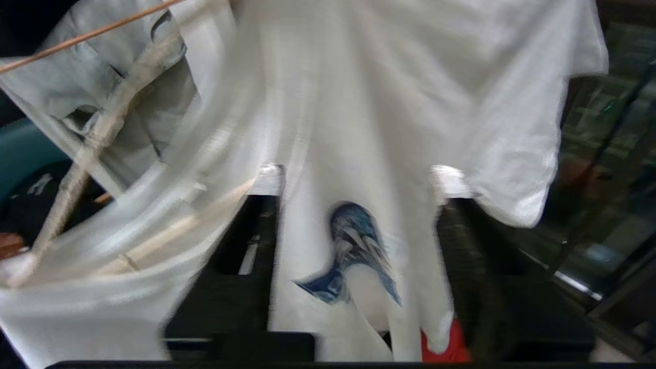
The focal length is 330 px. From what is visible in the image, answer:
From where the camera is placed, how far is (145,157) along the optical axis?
2.909ft

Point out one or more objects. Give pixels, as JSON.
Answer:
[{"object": "garment", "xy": [360, 128]}]

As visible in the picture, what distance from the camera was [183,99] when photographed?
85.6cm

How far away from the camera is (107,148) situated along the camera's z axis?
84.3 centimetres

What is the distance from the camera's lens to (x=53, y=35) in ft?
2.28

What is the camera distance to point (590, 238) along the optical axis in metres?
0.75
